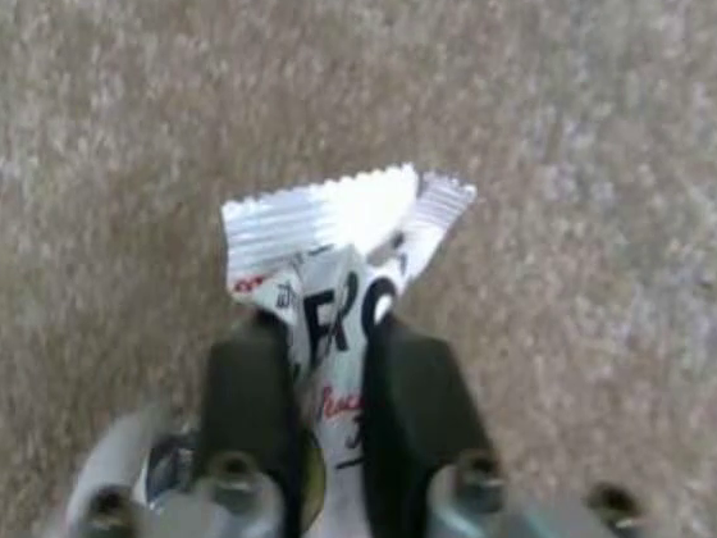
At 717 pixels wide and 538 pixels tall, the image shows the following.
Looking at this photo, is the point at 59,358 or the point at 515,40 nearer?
the point at 59,358

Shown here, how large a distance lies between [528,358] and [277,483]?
8.0 centimetres

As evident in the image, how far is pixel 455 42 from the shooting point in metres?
0.167

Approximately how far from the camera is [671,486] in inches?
5.76

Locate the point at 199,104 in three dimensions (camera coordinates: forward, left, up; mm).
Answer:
(149, 38, 30)

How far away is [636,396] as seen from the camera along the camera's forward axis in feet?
0.493

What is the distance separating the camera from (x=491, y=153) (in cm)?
16.1

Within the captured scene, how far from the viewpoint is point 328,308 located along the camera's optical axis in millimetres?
123

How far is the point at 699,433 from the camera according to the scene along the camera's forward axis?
0.495 ft

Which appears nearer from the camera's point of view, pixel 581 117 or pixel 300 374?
pixel 300 374

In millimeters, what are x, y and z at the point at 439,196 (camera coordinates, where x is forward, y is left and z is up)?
(135, -16, 11)

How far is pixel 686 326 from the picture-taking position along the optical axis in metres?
0.157

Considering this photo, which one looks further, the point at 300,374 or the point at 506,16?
the point at 506,16

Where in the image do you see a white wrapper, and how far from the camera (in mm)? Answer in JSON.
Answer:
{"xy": [327, 260], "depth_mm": 124}

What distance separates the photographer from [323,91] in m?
0.156

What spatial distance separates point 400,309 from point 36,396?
0.266 feet

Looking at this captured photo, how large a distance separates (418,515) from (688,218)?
10.9 cm

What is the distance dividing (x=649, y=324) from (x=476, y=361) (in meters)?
0.043
